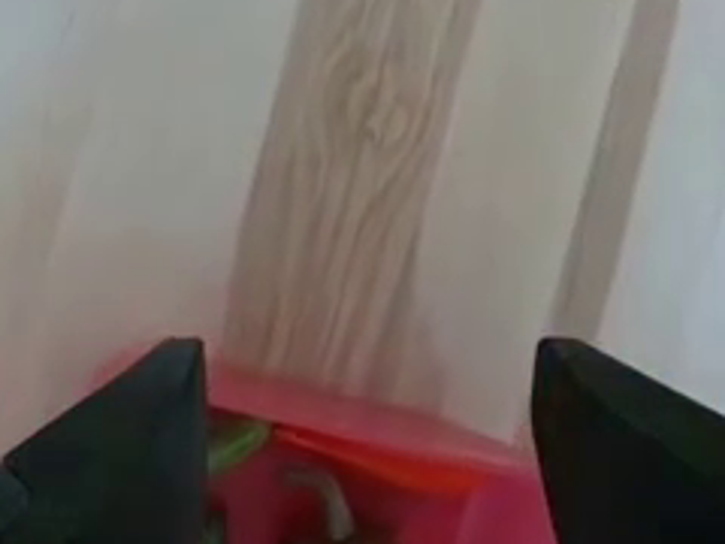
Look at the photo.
Q: Give the depth of the point at (669, 397) relative to the camera. Report lengths in mm. Digits only.
A: 92
Q: Give the depth of the point at (7, 219) relative to the camera. Report lengths in mm. Digits only.
A: 227
Q: Give the depth of the point at (52, 406) relative to the camera. Report lengths in mm. Digits only.
A: 237
Q: Give the depth of the point at (657, 16) relative to the camera. Report lengths in mm. Digits only.
A: 272
Q: Give the depth of the point at (176, 409) relative to the camera. Report lengths in mm. Digits only.
A: 87
